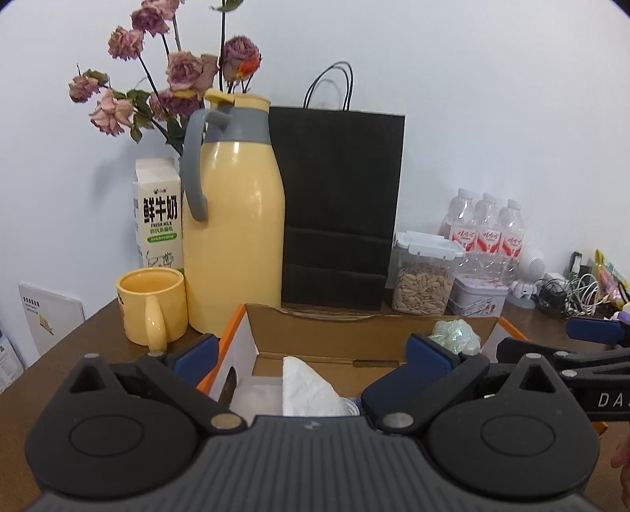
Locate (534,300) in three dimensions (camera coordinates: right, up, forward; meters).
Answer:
(0.527, -0.088, 0.549)

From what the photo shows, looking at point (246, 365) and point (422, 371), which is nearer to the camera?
point (422, 371)

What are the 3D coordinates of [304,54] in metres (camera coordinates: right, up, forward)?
(-0.016, 0.415, 0.476)

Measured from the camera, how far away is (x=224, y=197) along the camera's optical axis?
1.040ft

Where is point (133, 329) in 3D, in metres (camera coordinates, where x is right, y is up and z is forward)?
(-0.226, -0.084, 0.315)

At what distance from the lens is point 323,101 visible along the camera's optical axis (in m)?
0.503

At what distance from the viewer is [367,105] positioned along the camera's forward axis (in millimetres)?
504

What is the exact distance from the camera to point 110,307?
393 millimetres

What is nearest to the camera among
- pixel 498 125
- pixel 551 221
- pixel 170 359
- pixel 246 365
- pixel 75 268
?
pixel 170 359

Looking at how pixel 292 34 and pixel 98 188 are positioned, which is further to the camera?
pixel 98 188

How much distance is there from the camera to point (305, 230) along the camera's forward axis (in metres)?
0.473

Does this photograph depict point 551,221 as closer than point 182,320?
No

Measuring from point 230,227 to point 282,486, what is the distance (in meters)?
0.312

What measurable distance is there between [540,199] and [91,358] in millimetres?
776

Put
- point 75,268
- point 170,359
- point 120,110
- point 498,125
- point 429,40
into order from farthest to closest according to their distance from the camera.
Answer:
point 75,268
point 498,125
point 429,40
point 120,110
point 170,359

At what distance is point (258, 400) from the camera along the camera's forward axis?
8.51 inches

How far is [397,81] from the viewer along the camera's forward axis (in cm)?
48.3

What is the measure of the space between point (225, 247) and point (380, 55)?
18.87 inches

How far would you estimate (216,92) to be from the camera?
274 millimetres

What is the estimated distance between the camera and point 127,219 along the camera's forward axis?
59.4 centimetres

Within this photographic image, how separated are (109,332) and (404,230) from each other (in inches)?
21.86

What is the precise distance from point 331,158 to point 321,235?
12.4 cm

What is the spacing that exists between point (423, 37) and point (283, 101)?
0.333 m
